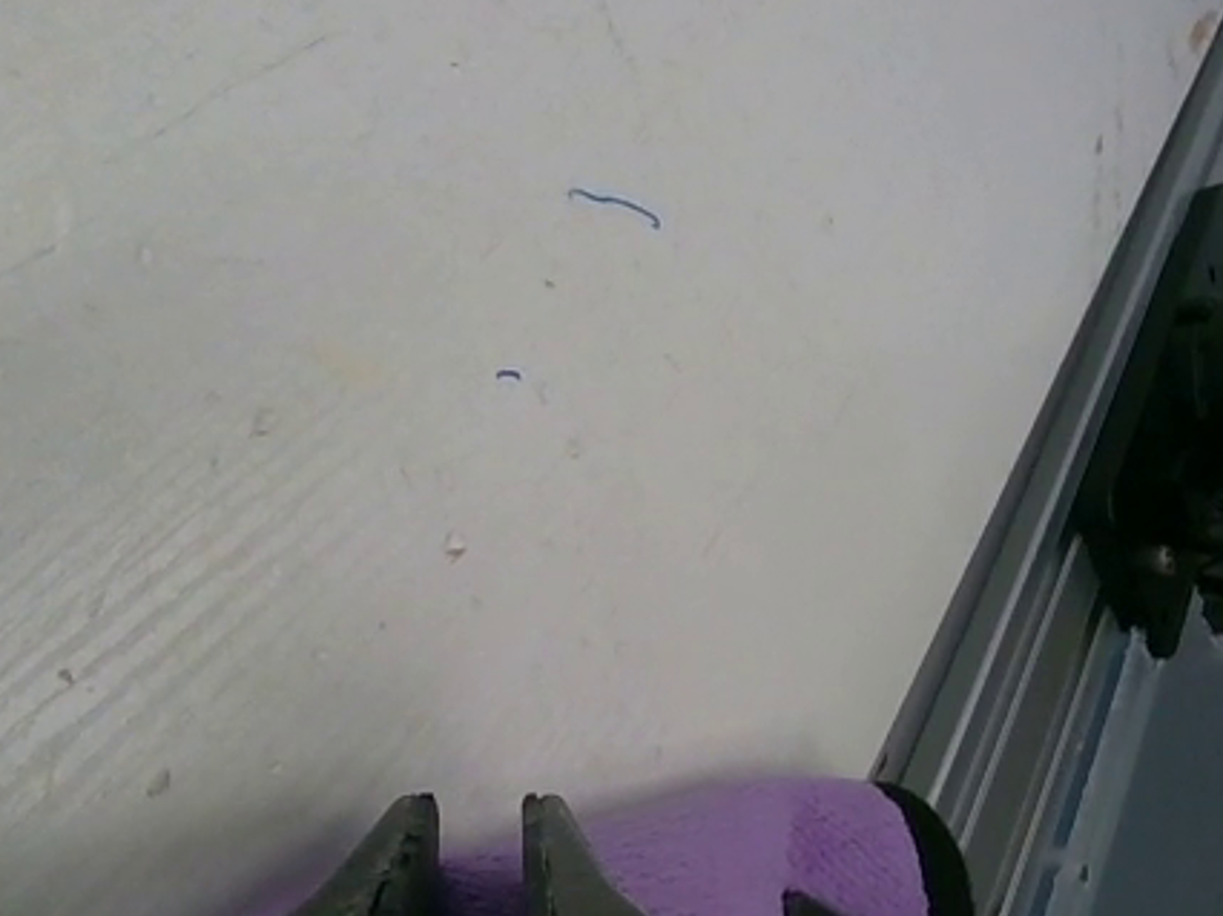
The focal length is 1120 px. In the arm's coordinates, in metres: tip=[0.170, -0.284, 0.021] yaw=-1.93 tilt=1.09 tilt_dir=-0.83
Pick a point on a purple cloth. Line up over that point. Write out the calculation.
Purple cloth: at (707, 860)
Where the gripper would land: (404, 802)
Error right in the image ≈ 0.056 m
Error up in the image ≈ -0.012 m
Image right, in the arm's axes = (cos(yaw), sin(yaw)) = (cos(-1.93), sin(-1.93)) = (-0.352, -0.936)
Image up, in the arm's axes = (-sin(yaw), cos(yaw)) = (0.936, -0.352)
Move = error right × image right + error up × image up = 0.056 × (-0.352, -0.936) + (-0.012) × (0.936, -0.352) = (-0.031, -0.048) m
New position = tip + move = (0.170, -0.284) + (-0.031, -0.048) = (0.139, -0.332) m
Distance to move = √((-0.031)² + (-0.048)²) = 0.057 m
Lined up before moving (within 0.02 m)? 0.057 ≥ 0.02, so no
